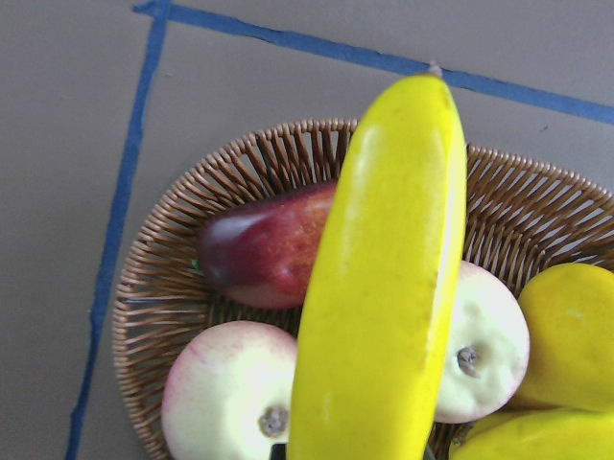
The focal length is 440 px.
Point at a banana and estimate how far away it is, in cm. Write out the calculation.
Pixel: (382, 283)
Edge pixels: (316, 259), (455, 282)
Apparent size = √((455 - 316)² + (282 - 259)²) = 141 px
Real size ≈ 3.8 cm
Distance = focal length · real size / apparent size = 440 · 3.8 / 141 = 11.9 cm
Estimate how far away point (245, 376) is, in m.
0.20
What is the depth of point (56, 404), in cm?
27.9
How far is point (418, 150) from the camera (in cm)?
12.1
